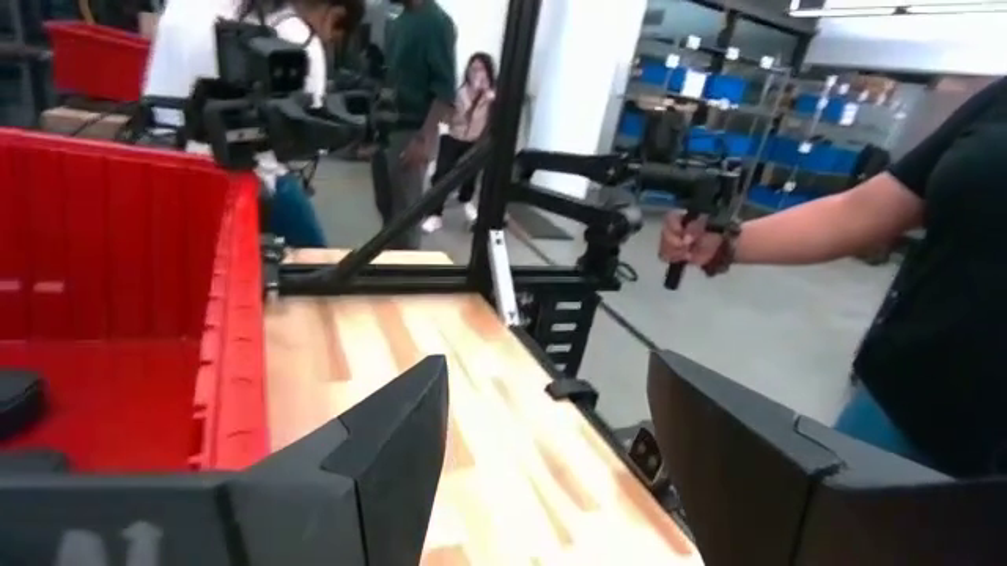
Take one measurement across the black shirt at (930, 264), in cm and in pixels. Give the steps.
Physical size ≈ 44.6 cm
Endpoints: (930, 135), (930, 456)
Size in the image = 456 - 135 = 321 px
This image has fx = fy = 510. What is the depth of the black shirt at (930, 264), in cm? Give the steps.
Depth = focal length * physical size / size in the image = 510 * 44.6 / 321 = 70.9 cm
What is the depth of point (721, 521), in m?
0.077
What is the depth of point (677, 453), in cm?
9.1
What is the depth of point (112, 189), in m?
0.479
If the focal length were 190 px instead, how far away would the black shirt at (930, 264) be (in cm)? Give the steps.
Depth = focal length * physical size / size in the image = 190 * 44.6 / 321 = 26.4 cm
